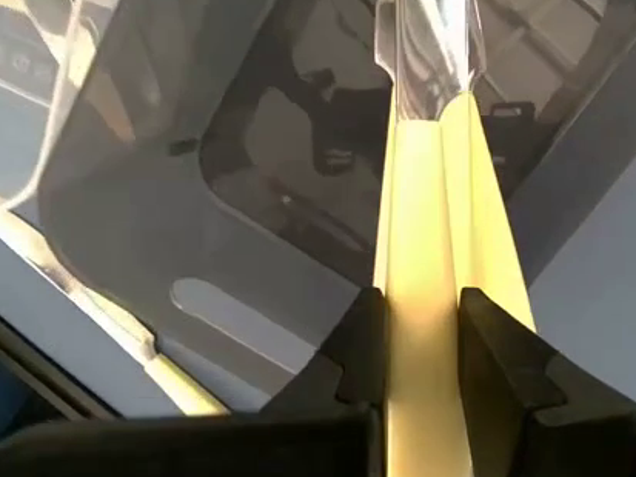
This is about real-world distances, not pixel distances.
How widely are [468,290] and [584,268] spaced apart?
13.4 centimetres

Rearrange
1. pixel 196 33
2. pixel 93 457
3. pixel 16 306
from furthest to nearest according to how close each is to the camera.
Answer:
1. pixel 16 306
2. pixel 196 33
3. pixel 93 457

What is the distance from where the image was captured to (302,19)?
0.193 meters

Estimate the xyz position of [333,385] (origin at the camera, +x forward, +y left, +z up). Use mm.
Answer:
(63, -2, -18)

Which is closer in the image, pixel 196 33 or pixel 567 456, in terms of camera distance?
pixel 567 456

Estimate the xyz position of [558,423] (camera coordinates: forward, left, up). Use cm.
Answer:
(5.6, -2.8, -2.2)

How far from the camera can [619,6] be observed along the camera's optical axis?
0.169m

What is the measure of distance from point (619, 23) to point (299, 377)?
18.3cm

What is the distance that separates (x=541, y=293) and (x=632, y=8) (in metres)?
0.117

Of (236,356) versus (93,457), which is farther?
(236,356)

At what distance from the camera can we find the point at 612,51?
17.4 cm

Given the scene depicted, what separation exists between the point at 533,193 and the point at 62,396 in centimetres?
25.2

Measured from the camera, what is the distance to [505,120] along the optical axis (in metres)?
0.189

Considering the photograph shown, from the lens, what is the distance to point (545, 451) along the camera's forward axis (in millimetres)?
59

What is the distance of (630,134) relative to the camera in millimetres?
182

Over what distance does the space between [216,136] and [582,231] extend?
6.24 inches

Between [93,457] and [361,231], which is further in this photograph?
[361,231]

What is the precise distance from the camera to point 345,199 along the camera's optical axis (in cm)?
21.2

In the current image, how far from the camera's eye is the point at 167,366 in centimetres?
25.3

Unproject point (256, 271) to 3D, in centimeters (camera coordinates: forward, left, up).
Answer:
(22.9, 2.7, -1.5)

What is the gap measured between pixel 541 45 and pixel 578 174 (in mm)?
53

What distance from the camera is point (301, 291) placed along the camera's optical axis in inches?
9.03

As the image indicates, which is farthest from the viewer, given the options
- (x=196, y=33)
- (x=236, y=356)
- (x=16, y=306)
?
(x=16, y=306)
